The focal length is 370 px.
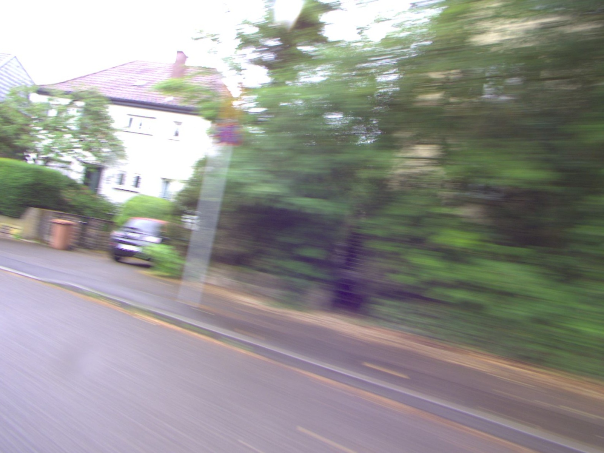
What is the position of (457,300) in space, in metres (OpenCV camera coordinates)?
(2.79, 1.28, 6.68)

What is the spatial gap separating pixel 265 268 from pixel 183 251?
265 cm

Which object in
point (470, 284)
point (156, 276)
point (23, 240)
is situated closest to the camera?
point (470, 284)

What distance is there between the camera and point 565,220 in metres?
6.94

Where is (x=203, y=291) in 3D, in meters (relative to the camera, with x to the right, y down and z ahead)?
(-2.13, 1.36, 7.99)

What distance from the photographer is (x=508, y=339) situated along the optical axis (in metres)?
5.95

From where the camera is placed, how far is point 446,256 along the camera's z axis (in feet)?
21.5

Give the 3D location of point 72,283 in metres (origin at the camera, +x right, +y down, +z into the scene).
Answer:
(-4.34, 1.04, 6.99)

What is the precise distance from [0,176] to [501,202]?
15429 mm

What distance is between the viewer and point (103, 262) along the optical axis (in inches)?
416

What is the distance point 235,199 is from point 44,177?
8340 mm

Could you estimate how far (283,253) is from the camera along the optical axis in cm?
869

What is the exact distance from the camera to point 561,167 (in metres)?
7.11

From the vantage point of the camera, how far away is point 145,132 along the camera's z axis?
18740mm

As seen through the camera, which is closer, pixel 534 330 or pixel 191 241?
pixel 534 330

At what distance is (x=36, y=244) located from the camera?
12089 millimetres

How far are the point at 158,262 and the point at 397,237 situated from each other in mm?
5614

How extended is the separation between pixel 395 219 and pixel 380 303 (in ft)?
5.33

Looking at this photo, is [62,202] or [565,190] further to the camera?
[62,202]

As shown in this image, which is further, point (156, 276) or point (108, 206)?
point (108, 206)

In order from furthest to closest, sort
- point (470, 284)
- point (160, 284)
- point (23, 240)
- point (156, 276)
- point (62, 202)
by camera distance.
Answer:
point (62, 202), point (23, 240), point (156, 276), point (160, 284), point (470, 284)

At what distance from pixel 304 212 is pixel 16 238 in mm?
10714

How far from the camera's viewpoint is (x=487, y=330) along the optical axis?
6061mm
